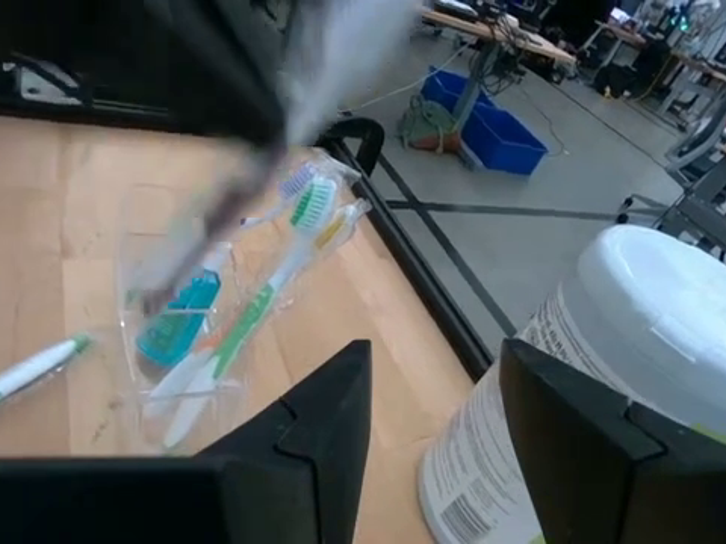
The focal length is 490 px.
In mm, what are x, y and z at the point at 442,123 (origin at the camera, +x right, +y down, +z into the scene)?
(491, -913, 2967)

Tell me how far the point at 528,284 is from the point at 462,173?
978 mm

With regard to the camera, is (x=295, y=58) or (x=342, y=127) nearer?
(x=295, y=58)

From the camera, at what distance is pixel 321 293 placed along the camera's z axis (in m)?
0.45

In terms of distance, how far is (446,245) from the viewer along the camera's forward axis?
86.67 inches

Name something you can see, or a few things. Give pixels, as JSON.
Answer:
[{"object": "clear cup", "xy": [206, 309]}]

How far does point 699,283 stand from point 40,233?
449mm

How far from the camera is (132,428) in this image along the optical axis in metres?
0.30

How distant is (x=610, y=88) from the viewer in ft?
17.00

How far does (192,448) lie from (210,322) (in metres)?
0.10

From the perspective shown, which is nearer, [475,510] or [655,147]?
[475,510]

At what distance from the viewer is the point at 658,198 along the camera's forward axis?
3732mm

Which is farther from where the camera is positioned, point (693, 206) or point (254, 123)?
point (693, 206)

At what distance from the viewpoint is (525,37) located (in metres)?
2.58

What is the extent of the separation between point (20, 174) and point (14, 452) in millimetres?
271

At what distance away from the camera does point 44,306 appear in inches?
13.71

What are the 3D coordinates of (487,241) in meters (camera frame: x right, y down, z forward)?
(0.615, -0.152, 2.362)

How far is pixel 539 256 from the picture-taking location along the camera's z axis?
2.42 meters
